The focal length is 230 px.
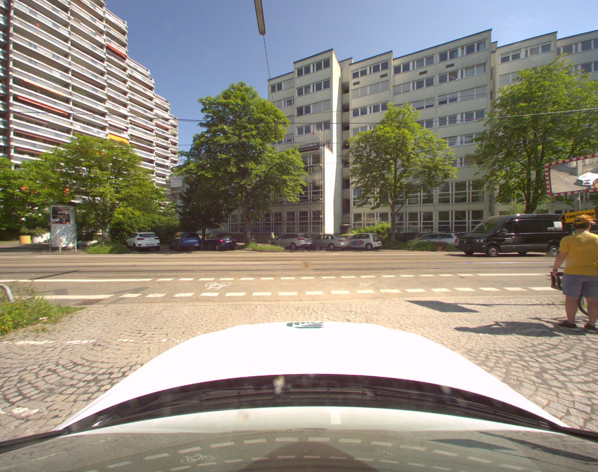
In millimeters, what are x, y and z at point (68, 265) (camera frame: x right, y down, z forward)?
(-11102, 1417, 11244)

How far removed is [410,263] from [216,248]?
48.3ft

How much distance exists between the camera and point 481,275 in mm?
8105

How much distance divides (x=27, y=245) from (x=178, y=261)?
2729 centimetres

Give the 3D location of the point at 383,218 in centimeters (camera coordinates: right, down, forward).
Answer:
(1353, -281, 3644)

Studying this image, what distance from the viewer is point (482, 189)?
28080 millimetres

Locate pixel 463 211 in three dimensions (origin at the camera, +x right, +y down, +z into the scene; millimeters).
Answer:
(23565, -3411, 32357)

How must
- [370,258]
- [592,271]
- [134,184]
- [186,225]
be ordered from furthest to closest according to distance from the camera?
[186,225]
[134,184]
[370,258]
[592,271]

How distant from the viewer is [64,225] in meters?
20.1

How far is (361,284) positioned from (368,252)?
11.1m

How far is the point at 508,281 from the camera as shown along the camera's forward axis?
23.4 ft

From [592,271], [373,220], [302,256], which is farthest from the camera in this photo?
[373,220]

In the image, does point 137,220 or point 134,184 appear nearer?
point 134,184

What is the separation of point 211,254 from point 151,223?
16.1 metres

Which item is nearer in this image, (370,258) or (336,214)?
(370,258)

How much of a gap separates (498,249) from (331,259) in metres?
9.90

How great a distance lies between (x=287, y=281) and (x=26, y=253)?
24730mm

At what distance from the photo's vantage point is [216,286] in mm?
7093

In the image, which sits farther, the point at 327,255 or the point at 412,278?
the point at 327,255

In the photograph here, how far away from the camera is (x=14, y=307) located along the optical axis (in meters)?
4.17

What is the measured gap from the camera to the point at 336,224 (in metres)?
32.0

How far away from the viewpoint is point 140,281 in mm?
7888

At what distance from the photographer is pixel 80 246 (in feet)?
79.9
